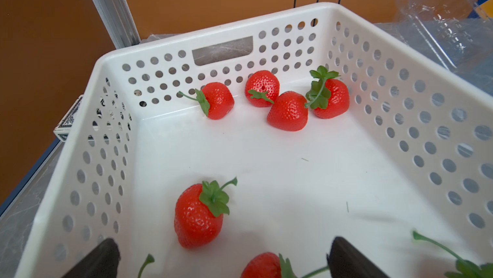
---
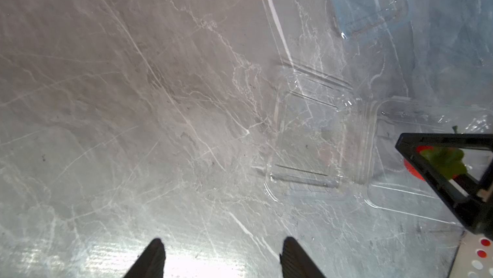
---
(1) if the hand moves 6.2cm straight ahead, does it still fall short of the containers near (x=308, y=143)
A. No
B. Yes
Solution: B
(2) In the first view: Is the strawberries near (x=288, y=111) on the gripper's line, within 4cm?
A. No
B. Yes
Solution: A
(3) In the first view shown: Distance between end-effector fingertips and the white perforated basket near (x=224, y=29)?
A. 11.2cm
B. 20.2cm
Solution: B
